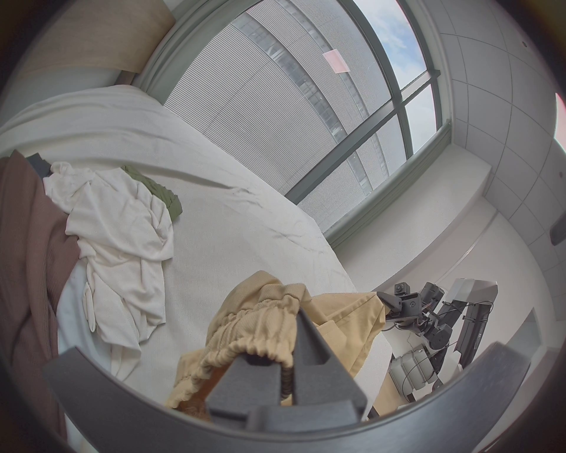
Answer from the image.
The spot at pixel (289, 208) appears at a camera distance of 1.19 m.
Between the spot at pixel (220, 202) and the spot at pixel (411, 155), the one closer to the camera is the spot at pixel (220, 202).
Between the spot at pixel (329, 239) and the spot at pixel (366, 167), the lens is nearest to the spot at pixel (366, 167).
Looking through the camera, the spot at pixel (284, 160) is about 1.31 m away.
Looking through the camera, the spot at pixel (354, 219) is about 1.86 m away.
